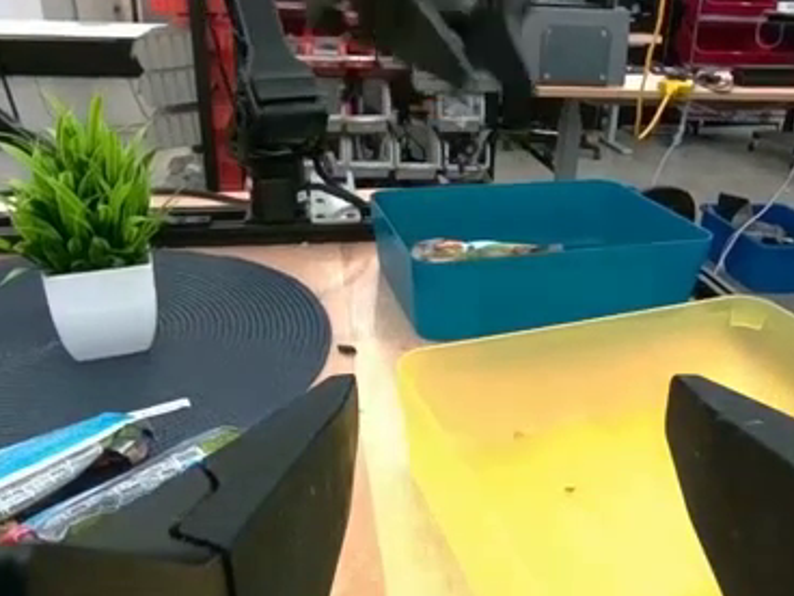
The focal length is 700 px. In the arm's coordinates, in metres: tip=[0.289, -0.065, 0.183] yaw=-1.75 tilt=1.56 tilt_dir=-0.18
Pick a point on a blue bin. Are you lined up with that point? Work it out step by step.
Blue bin: at (542, 290)
Going straight down, the gripper lands: below the image
Offset right in the image ≈ 0.061 m
Offset up in the image ≈ 0.383 m
Image right, in the arm's axes = (cos(yaw), sin(yaw)) = (cos(-1.75), sin(-1.75)) = (-0.178, -0.984)
Image up, in the arm's axes = (-sin(yaw), cos(yaw)) = (0.984, -0.178)
Move = offset right × image right + offset up × image up = 0.061 × (-0.178, -0.984) + 0.383 × (0.984, -0.178) = (0.366, -0.128) m
New position = tip + move = (0.289, -0.065) + (0.366, -0.128) = (0.655, -0.193) m
Distance to move = √(0.366² + (-0.128)²) = 0.388 m
Lined up (within 0.02 m)? 0.388 ≥ 0.02, so no
